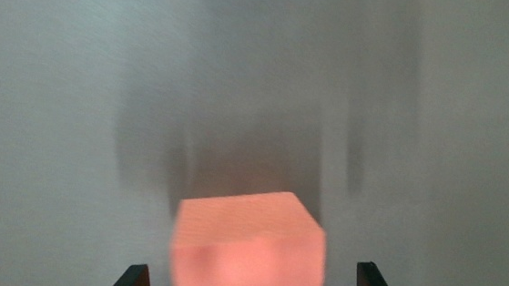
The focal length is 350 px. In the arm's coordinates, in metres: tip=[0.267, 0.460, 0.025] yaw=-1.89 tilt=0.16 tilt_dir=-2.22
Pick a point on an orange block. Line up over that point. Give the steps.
Orange block: pixel (248, 253)
Where the gripper would land: (253, 267)
Offset right in the picture ≈ -0.005 m
Offset up in the picture ≈ 0.022 m
Picture right, in the arm's axes = (cos(yaw), sin(yaw)) = (cos(-1.89), sin(-1.89)) = (-0.314, -0.949)
Picture up, in the arm's axes = (-sin(yaw), cos(yaw)) = (0.949, -0.314)
Move = offset right × picture right + offset up × picture up = -0.005 × (-0.314, -0.949) + 0.022 × (0.949, -0.314) = (0.022, -0.002) m
New position = tip + move = (0.267, 0.460) + (0.022, -0.002) = (0.289, 0.458) m
Length of the move = √(0.022² + (-0.002)²) = 0.022 m
Lined up to begin with (within 0.02 m)? 0.022 ≥ 0.02, so no
